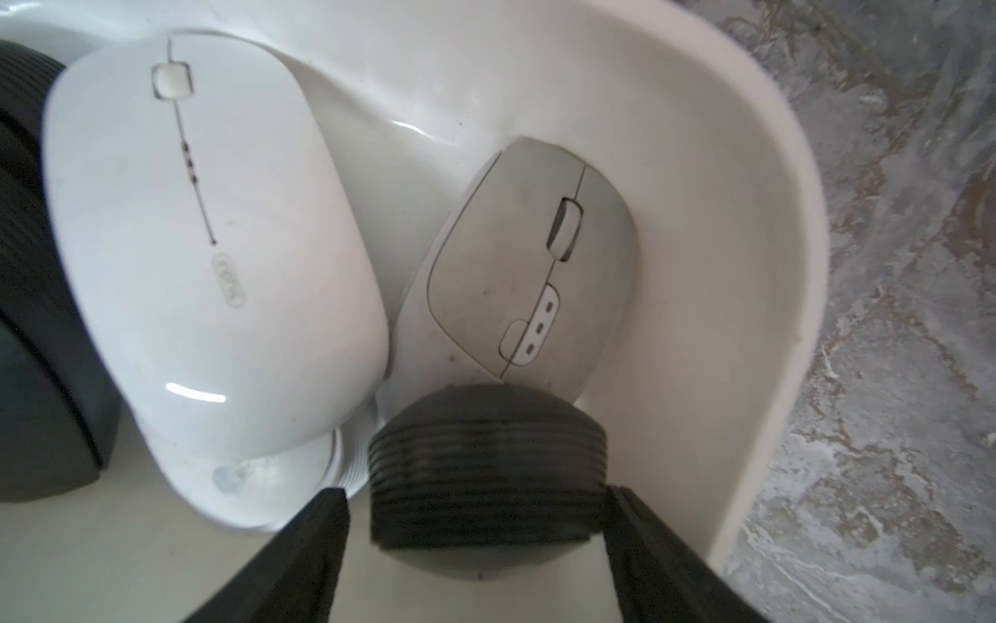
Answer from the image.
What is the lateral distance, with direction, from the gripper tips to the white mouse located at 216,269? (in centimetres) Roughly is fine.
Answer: Left: 6 centimetres
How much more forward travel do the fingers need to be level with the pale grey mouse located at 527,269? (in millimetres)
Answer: ~26 millimetres
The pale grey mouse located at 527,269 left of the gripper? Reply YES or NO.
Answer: NO
